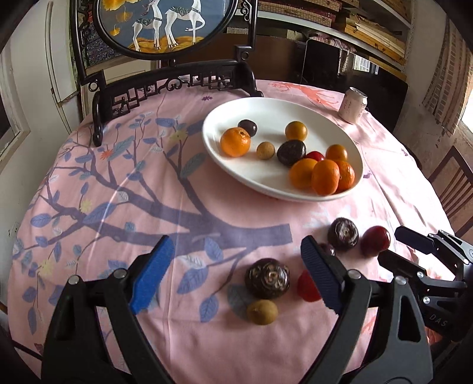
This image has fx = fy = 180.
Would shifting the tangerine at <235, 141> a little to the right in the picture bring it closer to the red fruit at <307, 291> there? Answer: yes
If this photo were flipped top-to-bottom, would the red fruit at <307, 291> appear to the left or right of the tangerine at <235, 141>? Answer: right
